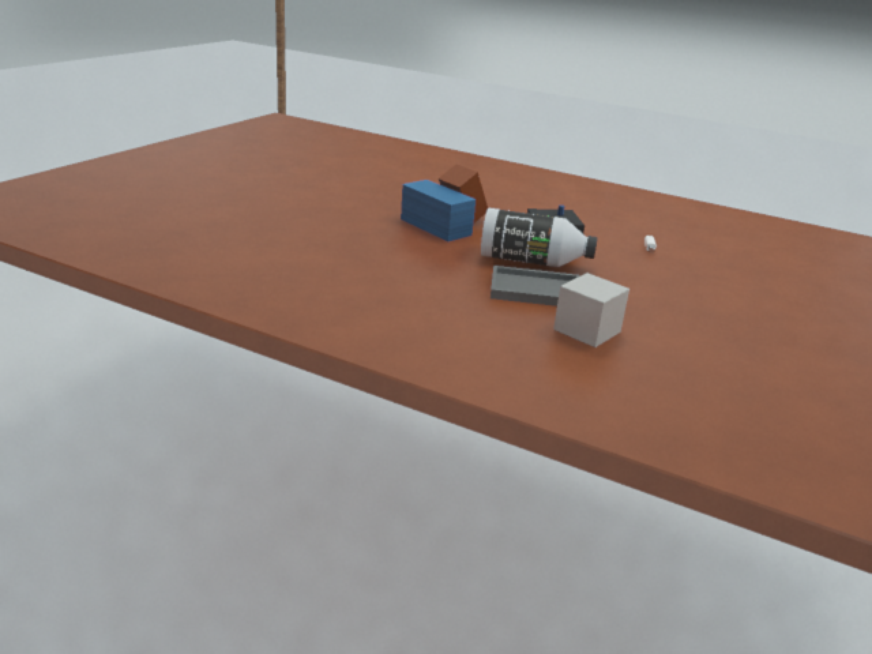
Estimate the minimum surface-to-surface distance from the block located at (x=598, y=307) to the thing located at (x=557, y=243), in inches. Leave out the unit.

4.7

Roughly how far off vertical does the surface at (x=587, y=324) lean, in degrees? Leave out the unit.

0

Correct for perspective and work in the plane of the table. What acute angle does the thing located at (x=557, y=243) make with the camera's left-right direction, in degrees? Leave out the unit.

12

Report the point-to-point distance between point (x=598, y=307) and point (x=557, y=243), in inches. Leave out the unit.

7.8

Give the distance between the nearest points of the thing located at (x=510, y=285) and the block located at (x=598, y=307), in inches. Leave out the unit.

0.8

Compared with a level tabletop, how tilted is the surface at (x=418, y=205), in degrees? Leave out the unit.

90

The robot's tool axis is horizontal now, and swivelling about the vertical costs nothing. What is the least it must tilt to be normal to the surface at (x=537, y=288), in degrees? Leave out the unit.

83

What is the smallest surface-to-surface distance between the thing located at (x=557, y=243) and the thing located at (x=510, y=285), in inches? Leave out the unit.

1.0

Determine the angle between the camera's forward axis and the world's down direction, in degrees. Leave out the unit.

63

